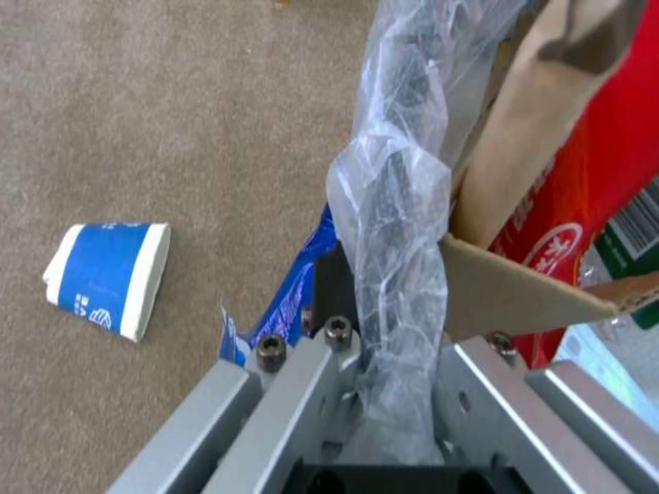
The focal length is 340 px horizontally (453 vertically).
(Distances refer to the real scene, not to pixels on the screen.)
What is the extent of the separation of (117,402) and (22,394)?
97 millimetres

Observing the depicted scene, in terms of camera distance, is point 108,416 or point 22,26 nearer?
point 108,416

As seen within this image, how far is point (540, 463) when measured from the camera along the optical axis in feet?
0.205

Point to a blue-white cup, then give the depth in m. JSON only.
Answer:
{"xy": [110, 277], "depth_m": 0.379}

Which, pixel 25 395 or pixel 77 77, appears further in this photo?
pixel 77 77

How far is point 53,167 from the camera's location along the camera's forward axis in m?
0.438

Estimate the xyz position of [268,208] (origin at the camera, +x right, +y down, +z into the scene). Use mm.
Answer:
(-83, -42, 459)

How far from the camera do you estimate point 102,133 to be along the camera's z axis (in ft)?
1.516

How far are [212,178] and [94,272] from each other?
0.540 feet

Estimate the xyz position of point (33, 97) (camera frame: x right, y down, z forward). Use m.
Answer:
(-0.414, -0.161, 0.466)

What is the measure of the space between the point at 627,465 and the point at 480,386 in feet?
0.089

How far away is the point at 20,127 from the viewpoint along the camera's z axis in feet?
1.475

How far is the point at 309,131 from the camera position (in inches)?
20.10

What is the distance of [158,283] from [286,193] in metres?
0.184

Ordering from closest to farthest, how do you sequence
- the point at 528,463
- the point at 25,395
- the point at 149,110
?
the point at 528,463 → the point at 25,395 → the point at 149,110

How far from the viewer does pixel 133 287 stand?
1.242 ft

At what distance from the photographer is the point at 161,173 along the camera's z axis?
0.453 metres

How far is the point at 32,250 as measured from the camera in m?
0.403
